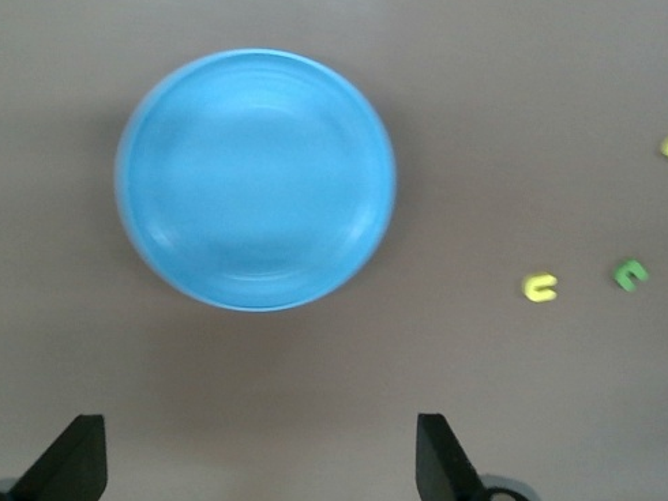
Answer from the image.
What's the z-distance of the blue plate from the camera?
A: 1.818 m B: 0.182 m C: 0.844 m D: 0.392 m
D
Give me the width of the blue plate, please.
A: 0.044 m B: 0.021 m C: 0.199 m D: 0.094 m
C
